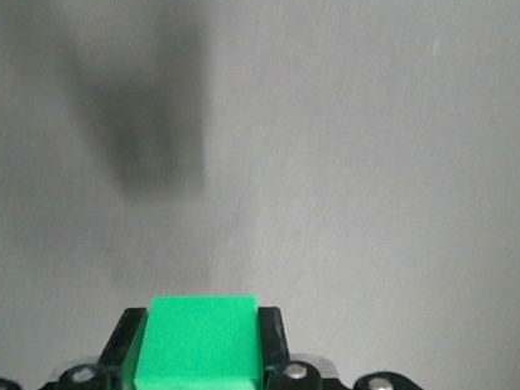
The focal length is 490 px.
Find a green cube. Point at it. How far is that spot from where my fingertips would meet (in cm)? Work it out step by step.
Where the fingertips would meet: at (202, 356), depth ≈ 16.4 cm
Green cube: at (197, 380), depth ≈ 12.8 cm
Forward = object depth − fingertip depth = 12.8 − 16.4 = -3.6 cm
Right of the fingertips ≈ 0.1 cm
Down from the fingertips ≈ -0.7 cm
Straight-line distance = √(forward² + right² + down²) = √((-3.6)² + 0.1² + (-0.7)²) = 3.7 cm
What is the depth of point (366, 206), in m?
0.221
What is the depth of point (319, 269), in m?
0.236
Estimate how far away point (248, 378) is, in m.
0.128
